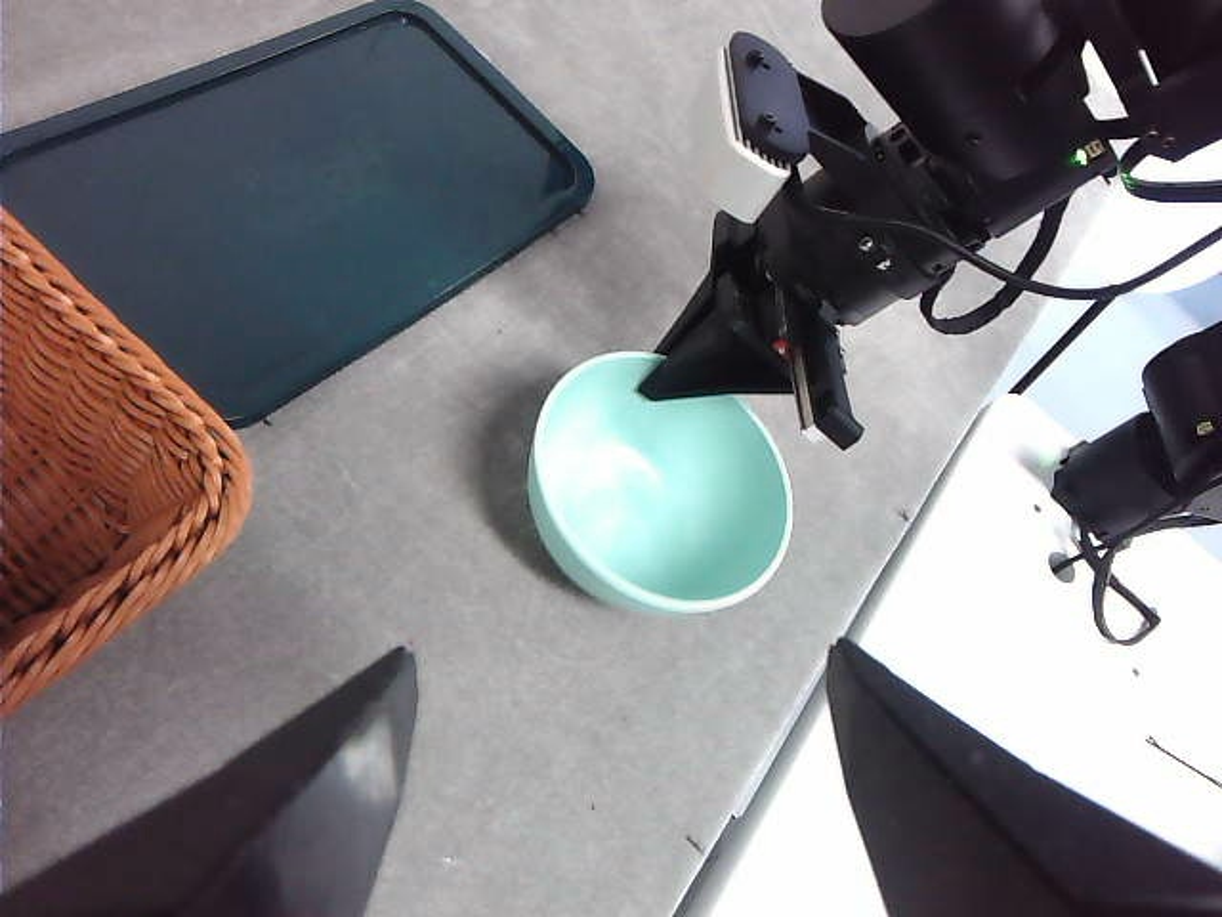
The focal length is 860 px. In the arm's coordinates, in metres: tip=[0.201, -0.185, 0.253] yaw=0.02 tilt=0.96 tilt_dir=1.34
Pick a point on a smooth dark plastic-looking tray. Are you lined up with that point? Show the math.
Smooth dark plastic-looking tray: pixel (268, 211)
Spot straight below the gripper: (415, 877)
Error right in the picture ~ -0.104 m
Error up in the picture ~ 0.274 m
Picture right, in the arm's axes = (cos(yaw), sin(yaw)) = (cos(0.02), sin(0.02)) = (1.000, 0.020)
Picture up, in the arm's axes = (-sin(yaw), cos(yaw)) = (-0.020, 1.000)
Move = error right * picture right + error up * picture up = -0.104 * (1.000, 0.020) + 0.274 * (-0.020, 1.000) = (-0.109, 0.272) m
New position = tip + move = (0.201, -0.185) + (-0.109, 0.272) = (0.092, 0.087) m
Distance to move = sqrt((-0.109)**2 + 0.272**2) = 0.293 m
Lined up (within 0.02 m)? 0.293 >= 0.02, so no
